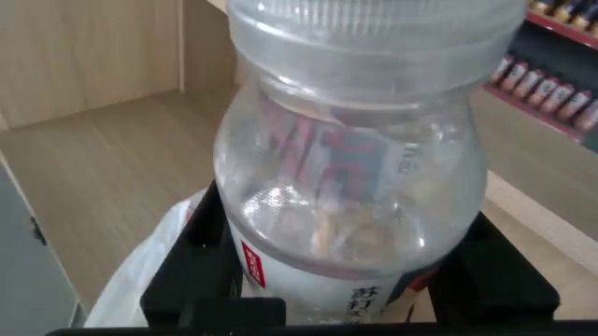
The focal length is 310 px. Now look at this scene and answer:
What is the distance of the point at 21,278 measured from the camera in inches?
39.05

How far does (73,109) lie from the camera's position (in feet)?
1.813

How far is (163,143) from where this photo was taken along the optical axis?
1.843 ft

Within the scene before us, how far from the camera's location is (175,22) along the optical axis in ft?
1.897

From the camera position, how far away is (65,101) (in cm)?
53.5

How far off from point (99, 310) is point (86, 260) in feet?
0.489

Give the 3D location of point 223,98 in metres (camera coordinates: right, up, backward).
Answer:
(-0.173, 0.157, -0.702)

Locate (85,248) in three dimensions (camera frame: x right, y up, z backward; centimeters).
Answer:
(-28.2, -10.9, -40.1)

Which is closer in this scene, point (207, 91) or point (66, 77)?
point (66, 77)

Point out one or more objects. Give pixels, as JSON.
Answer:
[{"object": "clear bottle", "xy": [350, 187]}]

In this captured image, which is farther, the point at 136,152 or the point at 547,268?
the point at 136,152

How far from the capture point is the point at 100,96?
0.571m

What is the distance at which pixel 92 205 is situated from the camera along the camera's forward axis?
17.54 inches

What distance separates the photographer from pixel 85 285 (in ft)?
1.217

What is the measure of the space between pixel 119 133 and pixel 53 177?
12.8 centimetres

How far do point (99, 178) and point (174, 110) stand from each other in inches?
8.41

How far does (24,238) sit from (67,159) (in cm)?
87.8

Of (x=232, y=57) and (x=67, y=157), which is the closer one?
(x=67, y=157)
